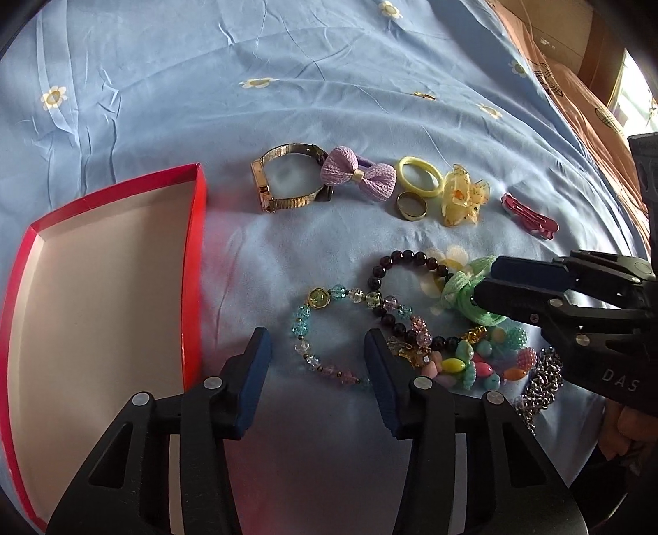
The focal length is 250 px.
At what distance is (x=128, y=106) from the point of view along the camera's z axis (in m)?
0.222

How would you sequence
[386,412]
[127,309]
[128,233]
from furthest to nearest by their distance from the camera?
1. [128,233]
2. [127,309]
3. [386,412]

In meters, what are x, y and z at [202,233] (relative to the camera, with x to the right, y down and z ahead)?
(-0.074, -0.024, 0.152)

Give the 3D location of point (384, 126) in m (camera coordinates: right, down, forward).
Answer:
(0.059, -0.126, 0.192)

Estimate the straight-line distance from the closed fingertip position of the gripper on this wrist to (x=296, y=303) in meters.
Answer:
0.020

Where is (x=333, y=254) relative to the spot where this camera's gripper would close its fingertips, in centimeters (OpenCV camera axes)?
(1.0, -4.4, 1.6)

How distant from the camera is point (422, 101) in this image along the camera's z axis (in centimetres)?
21.9

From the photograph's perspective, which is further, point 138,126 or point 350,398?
point 138,126

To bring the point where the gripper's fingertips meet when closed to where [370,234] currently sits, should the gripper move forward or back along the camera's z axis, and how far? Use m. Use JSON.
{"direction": "forward", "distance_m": 0.022}

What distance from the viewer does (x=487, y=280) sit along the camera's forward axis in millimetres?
103

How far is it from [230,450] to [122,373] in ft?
0.255

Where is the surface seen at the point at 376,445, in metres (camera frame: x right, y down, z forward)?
(0.027, 0.079, 0.093)

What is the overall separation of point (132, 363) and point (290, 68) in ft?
1.209

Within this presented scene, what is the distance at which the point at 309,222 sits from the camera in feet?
0.516

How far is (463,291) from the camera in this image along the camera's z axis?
116 millimetres

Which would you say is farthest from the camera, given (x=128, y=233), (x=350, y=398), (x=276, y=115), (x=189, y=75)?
(x=189, y=75)

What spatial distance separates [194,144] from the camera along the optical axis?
0.189m

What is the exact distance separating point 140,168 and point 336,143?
186mm

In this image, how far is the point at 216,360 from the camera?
11.6 centimetres

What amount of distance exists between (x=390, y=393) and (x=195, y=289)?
109 mm

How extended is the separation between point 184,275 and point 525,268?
0.558ft

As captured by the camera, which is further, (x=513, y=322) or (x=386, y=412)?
(x=513, y=322)

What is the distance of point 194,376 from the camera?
99 mm

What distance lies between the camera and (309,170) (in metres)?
0.178

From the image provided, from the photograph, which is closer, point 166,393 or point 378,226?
point 166,393

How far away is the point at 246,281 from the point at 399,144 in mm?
164

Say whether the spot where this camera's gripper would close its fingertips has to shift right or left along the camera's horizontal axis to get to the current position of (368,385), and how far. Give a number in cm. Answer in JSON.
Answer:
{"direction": "right", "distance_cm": 2.4}
